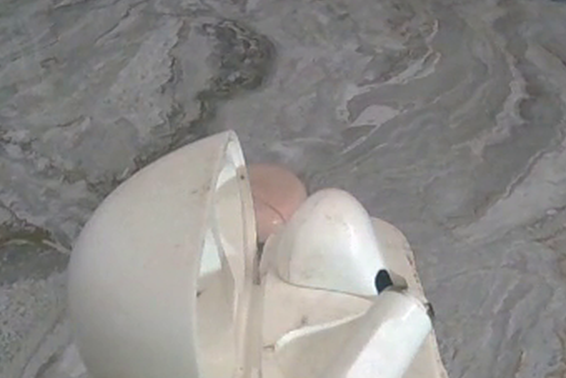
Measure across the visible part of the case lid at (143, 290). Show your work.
True size ~ 1.9 cm
Endpoints: (68, 287), (251, 295)
Size in the image = sqrt((251 - 68)**2 + (295 - 287)**2) = 183 px
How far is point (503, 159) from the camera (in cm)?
40.0
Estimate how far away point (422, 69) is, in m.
0.478
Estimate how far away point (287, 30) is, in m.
0.511
